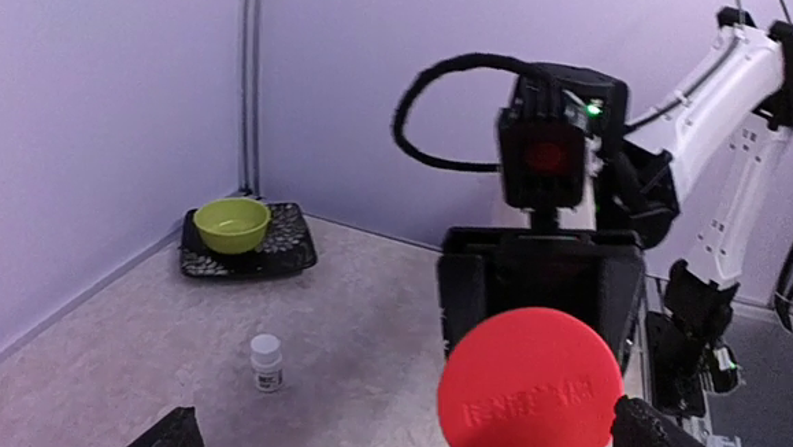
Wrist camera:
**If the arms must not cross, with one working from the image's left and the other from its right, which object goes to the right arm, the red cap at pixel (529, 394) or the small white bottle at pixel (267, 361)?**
the red cap

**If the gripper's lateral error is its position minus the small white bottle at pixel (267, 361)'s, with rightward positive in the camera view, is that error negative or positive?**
positive

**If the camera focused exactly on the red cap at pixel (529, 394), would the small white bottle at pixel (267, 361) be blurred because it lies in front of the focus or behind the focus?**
behind the focus

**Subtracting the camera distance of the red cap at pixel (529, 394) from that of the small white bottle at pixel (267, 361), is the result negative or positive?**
positive

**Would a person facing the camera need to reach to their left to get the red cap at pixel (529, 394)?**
yes

